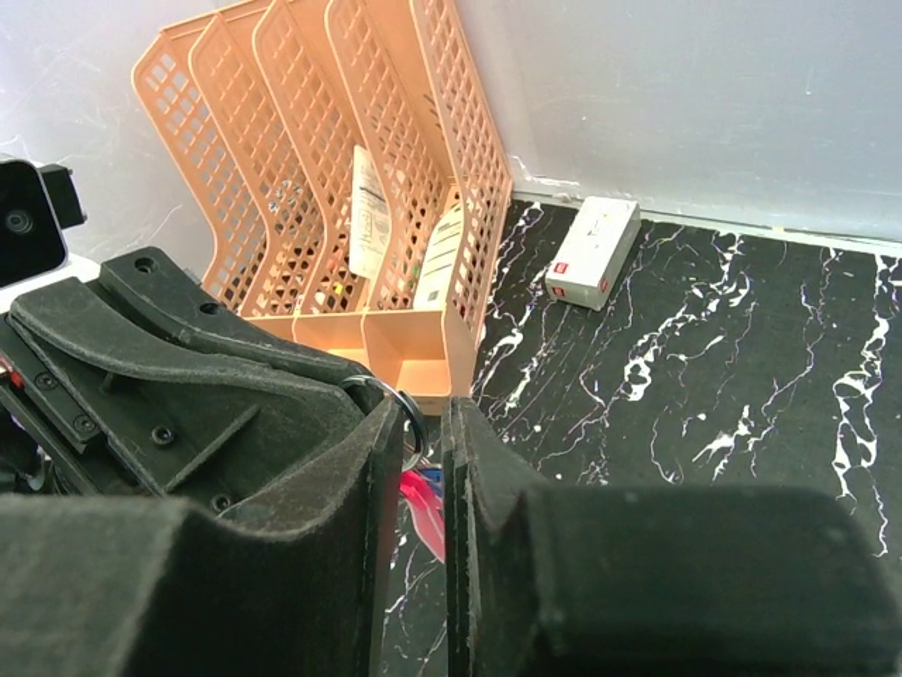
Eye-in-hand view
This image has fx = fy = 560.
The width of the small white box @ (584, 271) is 0.06m.
